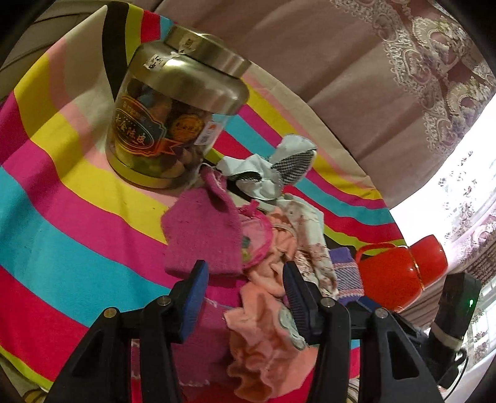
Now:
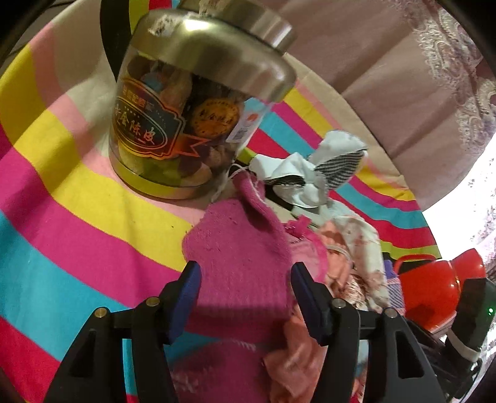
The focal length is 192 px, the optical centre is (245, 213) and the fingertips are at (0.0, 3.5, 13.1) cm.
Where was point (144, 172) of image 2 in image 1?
[134, 166]
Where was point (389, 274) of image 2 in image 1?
[346, 259]
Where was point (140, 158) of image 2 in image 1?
[132, 155]
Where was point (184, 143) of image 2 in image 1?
[165, 144]
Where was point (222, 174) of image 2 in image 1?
[193, 170]
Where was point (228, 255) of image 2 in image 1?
[194, 228]
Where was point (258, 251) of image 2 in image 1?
[217, 225]
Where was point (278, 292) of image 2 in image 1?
[231, 255]
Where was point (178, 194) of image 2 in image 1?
[159, 184]
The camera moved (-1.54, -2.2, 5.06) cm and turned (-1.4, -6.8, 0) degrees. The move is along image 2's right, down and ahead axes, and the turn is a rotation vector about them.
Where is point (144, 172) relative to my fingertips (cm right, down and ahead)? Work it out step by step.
Match in image 1: (134, 166)
Lens distortion: too large to triangulate
Estimated depth: about 13.4 cm
Right of the camera: about -8.0 cm
Down from the camera: about -3.2 cm
From the fingertips = (right, down, depth) - fingertips = (-8.0, -3.2, 13.4) - (0.0, 3.5, 13.1) = (-8.0, -6.7, 0.3) cm
Between the fingers? no
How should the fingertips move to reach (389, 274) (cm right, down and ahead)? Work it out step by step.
Match in image 1: (346, 259)
Lens distortion: too large to triangulate
Estimated depth: about 22.9 cm
Right of the camera: about 23.0 cm
Down from the camera: about 9.8 cm
From the fingertips = (right, down, depth) - fingertips = (23.0, 9.8, 22.9) - (0.0, 3.5, 13.1) = (23.0, 6.3, 9.8) cm
Between the fingers? no
